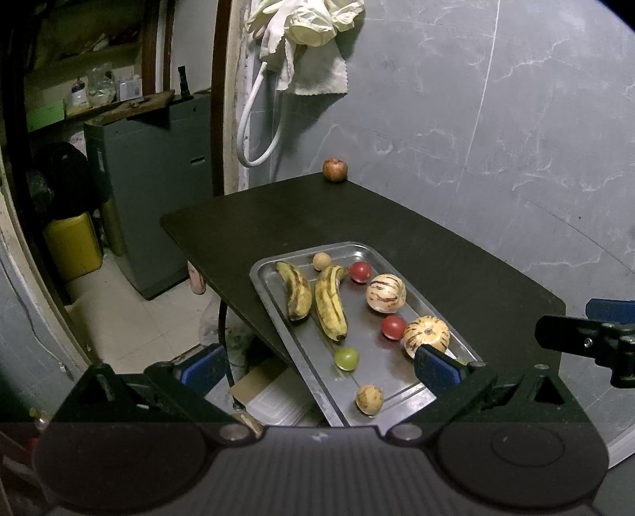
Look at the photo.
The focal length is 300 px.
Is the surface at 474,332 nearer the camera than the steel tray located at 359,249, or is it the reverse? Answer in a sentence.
The surface at 474,332 is closest.
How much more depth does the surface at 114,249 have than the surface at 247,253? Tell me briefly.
By about 80.6 centimetres.
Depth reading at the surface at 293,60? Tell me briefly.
Roughly 58.3 centimetres from the viewpoint.
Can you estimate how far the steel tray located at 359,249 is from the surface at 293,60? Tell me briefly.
approx 51.5 centimetres
